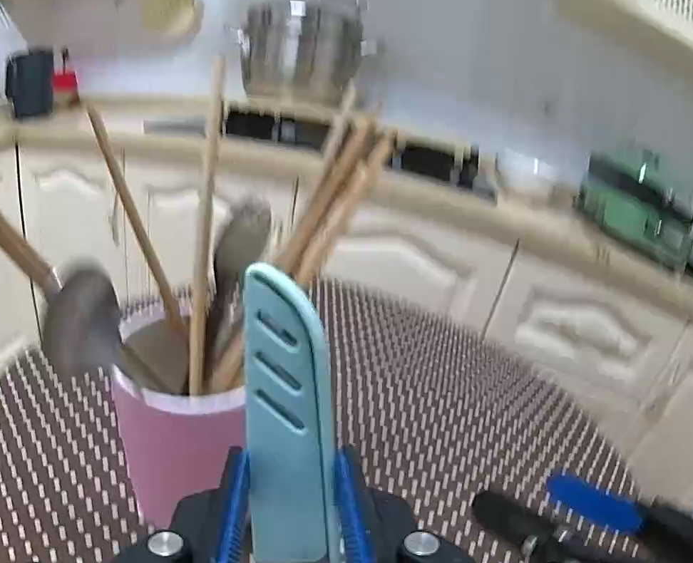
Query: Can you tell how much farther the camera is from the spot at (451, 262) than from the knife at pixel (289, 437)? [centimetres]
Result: Estimated 64.7 cm.
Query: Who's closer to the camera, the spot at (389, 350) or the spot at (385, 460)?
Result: It's the spot at (385, 460).
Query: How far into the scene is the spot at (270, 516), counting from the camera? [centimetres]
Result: It's roughly 10.6 cm from the lens.
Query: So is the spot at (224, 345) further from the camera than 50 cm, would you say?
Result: No.
